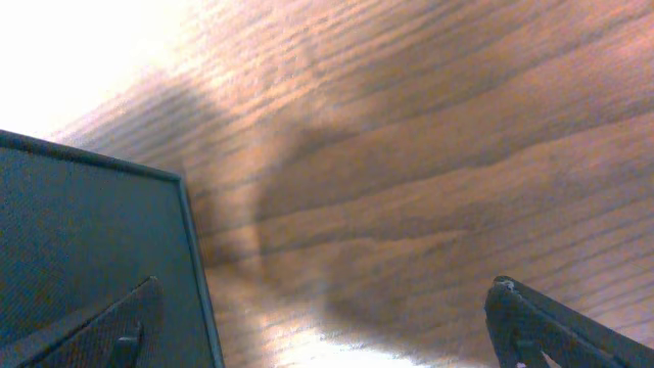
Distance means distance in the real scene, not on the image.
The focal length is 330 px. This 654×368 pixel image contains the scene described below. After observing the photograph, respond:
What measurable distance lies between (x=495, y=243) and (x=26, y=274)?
0.139 metres

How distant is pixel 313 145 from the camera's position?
144mm

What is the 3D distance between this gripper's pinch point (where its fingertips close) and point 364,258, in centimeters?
3.8

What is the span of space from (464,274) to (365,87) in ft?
0.272

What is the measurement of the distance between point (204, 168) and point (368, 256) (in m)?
0.089

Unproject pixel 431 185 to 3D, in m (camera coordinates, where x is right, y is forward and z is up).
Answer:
(0.041, 0.125, -0.001)

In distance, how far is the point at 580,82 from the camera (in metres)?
0.114

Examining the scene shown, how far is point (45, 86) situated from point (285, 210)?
0.197 metres

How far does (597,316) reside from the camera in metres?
0.102

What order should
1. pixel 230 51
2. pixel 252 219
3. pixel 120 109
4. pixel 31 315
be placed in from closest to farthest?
1. pixel 31 315
2. pixel 252 219
3. pixel 230 51
4. pixel 120 109

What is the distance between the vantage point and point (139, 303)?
0.274 feet

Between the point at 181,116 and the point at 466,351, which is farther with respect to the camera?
the point at 181,116

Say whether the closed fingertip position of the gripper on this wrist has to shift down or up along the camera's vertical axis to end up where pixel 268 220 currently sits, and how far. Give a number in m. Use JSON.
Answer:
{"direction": "up", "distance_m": 0.018}

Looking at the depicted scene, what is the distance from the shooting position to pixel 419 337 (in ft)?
0.386

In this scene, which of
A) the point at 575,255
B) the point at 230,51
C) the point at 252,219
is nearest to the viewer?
the point at 575,255

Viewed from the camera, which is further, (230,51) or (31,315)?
(230,51)

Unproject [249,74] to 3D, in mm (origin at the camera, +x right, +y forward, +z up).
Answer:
(-36, 162, 53)

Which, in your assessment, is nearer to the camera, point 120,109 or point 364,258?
point 364,258

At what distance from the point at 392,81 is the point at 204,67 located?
0.324ft

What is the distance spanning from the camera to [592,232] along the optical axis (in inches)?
4.17

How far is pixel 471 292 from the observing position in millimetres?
114

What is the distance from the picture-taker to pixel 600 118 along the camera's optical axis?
0.110m

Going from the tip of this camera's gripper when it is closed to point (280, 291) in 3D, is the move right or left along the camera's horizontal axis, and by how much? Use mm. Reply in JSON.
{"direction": "left", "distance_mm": 18}

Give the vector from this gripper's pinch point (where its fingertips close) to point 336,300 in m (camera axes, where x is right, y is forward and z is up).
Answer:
(0.005, 0.035, -0.011)

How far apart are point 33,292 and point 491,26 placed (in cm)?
17.1

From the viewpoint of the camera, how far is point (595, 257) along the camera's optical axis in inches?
4.12

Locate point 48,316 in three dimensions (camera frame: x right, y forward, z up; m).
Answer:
(-0.071, 0.085, -0.035)
